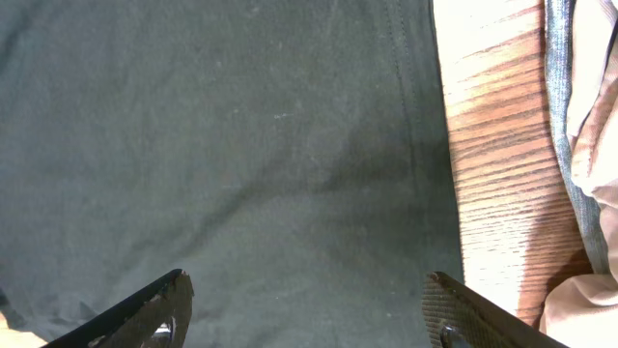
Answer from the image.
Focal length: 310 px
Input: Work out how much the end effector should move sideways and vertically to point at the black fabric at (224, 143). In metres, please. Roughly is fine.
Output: left by 0.06 / up by 0.00
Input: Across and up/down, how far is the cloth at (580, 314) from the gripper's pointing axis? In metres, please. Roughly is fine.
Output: right by 0.11 / down by 0.03
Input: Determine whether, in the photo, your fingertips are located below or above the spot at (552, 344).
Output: above
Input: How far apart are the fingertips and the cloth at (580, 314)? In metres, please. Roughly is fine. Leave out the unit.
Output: 0.12
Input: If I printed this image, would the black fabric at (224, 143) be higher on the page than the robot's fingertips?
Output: yes
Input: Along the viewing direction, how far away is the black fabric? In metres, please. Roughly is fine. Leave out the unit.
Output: 0.21
